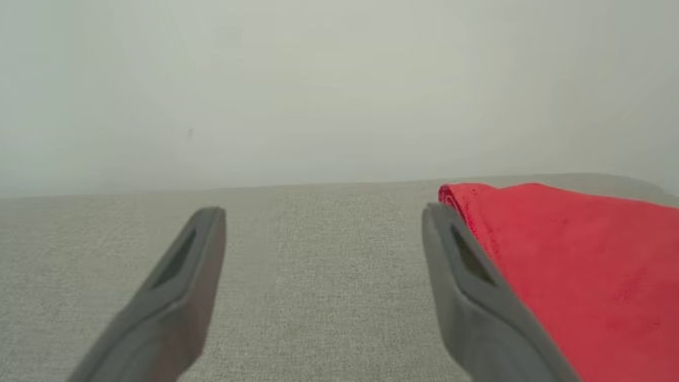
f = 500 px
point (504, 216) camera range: 281 mm
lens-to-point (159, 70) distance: 569 mm
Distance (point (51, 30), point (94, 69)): 57 mm
